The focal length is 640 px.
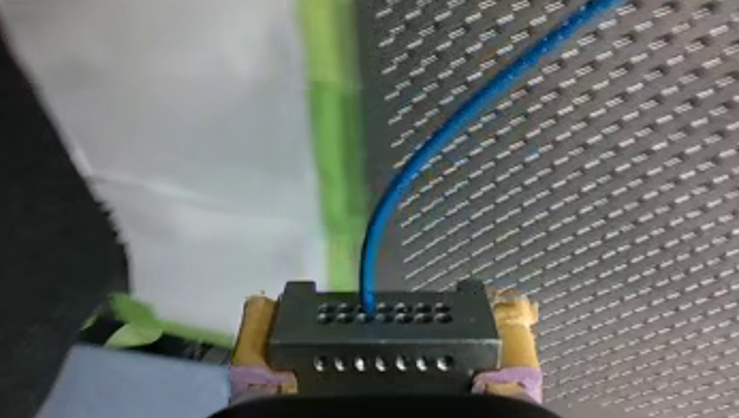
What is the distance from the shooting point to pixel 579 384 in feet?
1.915

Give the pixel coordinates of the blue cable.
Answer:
(458, 122)

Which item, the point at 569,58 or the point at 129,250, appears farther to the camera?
the point at 129,250

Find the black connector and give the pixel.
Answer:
[383, 348]

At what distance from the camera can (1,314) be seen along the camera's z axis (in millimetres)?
599

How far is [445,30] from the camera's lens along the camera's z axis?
1.376 ft

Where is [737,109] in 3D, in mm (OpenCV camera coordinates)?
(221, -60, 387)

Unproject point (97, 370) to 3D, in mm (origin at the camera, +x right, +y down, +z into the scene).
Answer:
(-338, 200, 802)

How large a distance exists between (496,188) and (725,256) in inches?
6.53

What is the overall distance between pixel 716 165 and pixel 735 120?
0.110 feet

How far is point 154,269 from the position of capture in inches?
28.70

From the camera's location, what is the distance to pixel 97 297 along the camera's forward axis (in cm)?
72.2

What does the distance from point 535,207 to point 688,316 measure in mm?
150

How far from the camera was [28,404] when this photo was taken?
0.594 metres

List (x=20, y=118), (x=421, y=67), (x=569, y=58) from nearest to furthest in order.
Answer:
1. (x=569, y=58)
2. (x=421, y=67)
3. (x=20, y=118)

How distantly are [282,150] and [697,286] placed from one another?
0.339 meters

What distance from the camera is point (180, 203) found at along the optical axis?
64.1 cm

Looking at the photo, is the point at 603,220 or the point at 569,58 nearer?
the point at 569,58

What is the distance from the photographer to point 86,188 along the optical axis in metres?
0.694
